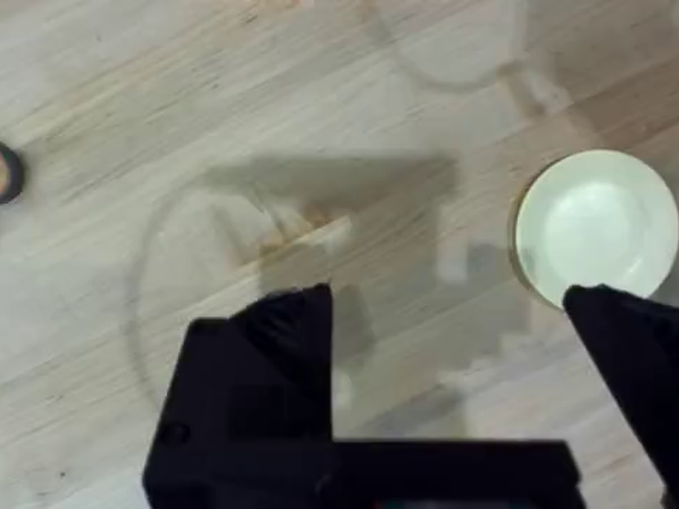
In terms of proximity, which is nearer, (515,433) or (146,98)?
(146,98)

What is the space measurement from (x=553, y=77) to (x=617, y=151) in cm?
6.9

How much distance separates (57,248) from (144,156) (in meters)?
0.09

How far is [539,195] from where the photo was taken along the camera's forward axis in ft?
1.18

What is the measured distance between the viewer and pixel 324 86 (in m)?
0.35

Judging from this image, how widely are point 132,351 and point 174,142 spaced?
148 mm

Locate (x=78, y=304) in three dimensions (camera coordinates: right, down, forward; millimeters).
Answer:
(-180, 35, 353)

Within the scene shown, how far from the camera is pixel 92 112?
347 mm

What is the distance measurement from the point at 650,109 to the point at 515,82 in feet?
0.32

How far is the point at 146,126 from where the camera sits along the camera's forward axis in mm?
349

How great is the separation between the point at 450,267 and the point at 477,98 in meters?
0.12

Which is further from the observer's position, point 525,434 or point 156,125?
point 525,434

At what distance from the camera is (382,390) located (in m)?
0.37

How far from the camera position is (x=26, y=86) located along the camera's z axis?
344mm

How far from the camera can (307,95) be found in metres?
0.35

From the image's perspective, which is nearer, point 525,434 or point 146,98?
point 146,98

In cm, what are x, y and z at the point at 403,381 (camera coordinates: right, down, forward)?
(4.6, 9.0, 36.7)

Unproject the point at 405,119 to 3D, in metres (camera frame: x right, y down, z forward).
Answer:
(0.045, -0.093, 0.357)

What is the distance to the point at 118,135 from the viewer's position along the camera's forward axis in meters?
0.35

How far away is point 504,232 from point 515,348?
8.3 cm

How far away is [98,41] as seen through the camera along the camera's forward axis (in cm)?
34.4
